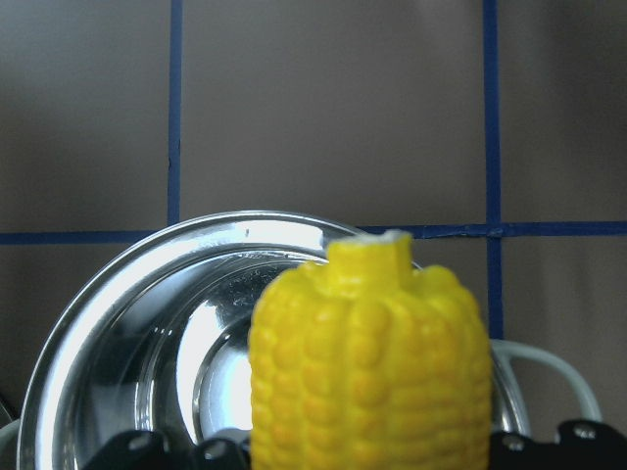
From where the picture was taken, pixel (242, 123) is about 14 inches away.
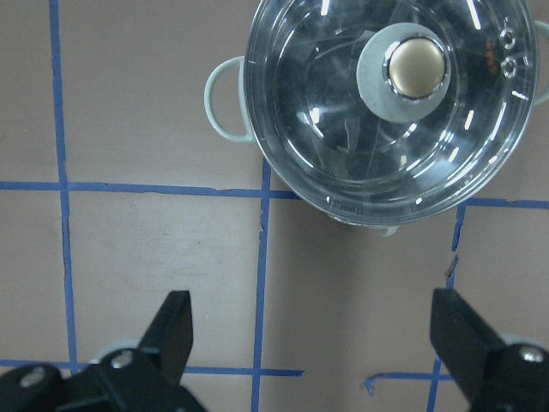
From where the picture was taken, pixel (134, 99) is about 18 inches away.
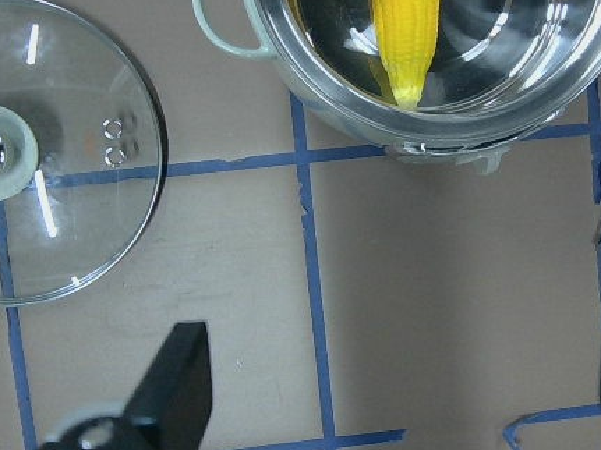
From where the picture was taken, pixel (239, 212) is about 21 inches away.
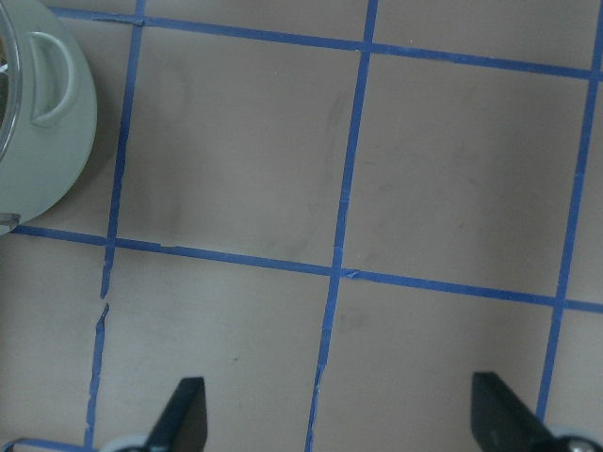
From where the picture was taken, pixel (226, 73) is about 18 inches away.
